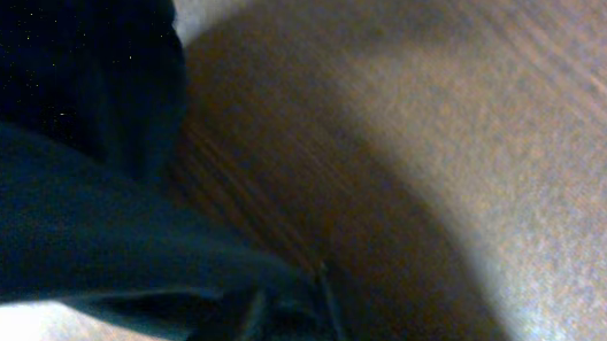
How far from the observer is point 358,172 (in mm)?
188

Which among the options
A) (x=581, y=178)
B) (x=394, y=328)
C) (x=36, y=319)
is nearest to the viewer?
(x=581, y=178)

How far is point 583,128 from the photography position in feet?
0.54

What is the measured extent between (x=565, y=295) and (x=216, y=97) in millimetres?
194

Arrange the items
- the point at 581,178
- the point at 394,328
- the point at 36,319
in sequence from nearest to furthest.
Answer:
the point at 581,178 < the point at 394,328 < the point at 36,319

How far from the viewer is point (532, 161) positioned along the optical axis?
16.9 cm

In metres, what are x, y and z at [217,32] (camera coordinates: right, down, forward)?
(-0.047, -0.076, 0.203)

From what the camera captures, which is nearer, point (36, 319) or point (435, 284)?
point (435, 284)

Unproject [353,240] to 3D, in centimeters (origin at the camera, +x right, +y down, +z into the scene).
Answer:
(2.5, 3.5, 19.1)

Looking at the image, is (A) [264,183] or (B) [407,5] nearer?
(B) [407,5]

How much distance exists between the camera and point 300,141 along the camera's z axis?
195 mm

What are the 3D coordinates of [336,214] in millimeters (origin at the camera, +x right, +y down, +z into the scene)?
(17, 22, 192)

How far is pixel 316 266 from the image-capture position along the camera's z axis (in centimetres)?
19.6

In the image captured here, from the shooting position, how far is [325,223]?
194 millimetres

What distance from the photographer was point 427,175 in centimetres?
18.0

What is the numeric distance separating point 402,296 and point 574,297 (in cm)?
7.3

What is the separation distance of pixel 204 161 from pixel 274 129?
0.04 m

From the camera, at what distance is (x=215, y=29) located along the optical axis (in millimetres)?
204

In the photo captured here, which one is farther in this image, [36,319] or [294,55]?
[36,319]

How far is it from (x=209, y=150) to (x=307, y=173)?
5.8cm

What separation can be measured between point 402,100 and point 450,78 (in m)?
0.02

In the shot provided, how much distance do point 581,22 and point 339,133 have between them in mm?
115

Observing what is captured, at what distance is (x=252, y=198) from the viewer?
0.666ft
